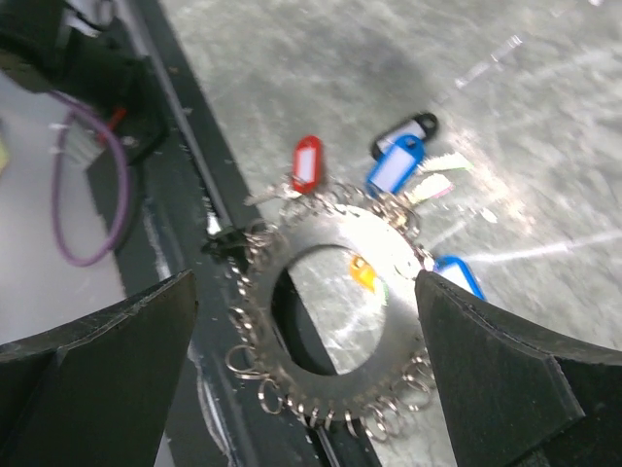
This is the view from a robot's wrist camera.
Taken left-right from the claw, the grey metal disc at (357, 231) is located 31 mm right.
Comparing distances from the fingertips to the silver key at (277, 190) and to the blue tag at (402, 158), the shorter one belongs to the blue tag.
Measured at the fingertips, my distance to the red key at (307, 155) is 159 mm.
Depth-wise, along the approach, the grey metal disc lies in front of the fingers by 87 mm.
